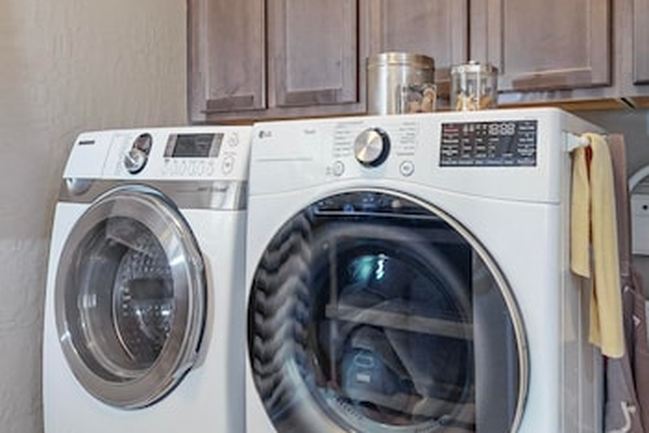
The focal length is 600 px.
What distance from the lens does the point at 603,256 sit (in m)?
1.15

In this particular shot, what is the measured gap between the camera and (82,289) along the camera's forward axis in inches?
60.6

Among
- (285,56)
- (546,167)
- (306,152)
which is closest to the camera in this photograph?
(546,167)

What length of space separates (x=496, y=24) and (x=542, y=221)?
2.64ft

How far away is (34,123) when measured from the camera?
1676 millimetres

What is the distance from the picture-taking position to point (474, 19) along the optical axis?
165 cm

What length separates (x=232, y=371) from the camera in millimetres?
1337

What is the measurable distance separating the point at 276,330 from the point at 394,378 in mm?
254

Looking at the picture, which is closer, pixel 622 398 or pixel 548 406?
pixel 548 406

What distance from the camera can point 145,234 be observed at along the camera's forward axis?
4.84 feet

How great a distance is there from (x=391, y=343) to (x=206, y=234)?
0.47 m

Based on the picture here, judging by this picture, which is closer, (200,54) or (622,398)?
(622,398)

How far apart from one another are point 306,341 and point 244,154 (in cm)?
44

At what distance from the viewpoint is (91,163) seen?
5.16ft

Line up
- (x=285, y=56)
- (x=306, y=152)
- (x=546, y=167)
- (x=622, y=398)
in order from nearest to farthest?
(x=546, y=167) < (x=306, y=152) < (x=622, y=398) < (x=285, y=56)

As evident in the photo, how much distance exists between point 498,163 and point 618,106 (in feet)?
2.74

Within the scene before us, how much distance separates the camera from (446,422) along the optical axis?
44.0 inches

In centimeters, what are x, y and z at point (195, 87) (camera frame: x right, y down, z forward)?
(-49, -48, 219)

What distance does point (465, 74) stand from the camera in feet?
4.73

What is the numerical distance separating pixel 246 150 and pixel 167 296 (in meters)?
0.43

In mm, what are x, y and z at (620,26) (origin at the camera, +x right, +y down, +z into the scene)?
(698, -454, 1492)

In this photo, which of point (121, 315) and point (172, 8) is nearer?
point (121, 315)

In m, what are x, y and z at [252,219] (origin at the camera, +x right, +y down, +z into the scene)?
(-0.16, 0.00, 1.29)
